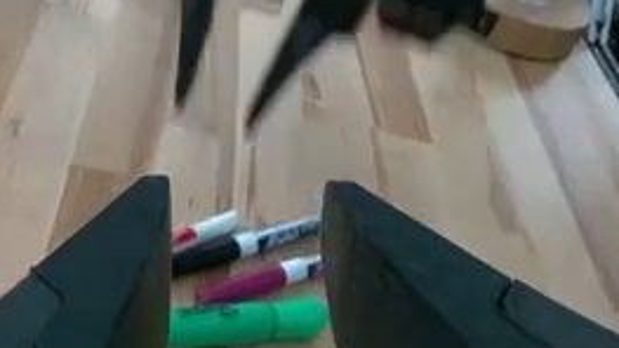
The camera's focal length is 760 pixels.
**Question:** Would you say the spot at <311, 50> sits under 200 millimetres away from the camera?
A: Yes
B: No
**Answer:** B

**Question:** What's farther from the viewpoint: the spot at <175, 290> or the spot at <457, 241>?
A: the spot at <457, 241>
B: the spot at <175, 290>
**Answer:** A

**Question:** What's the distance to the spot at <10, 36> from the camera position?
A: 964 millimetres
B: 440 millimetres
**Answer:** B

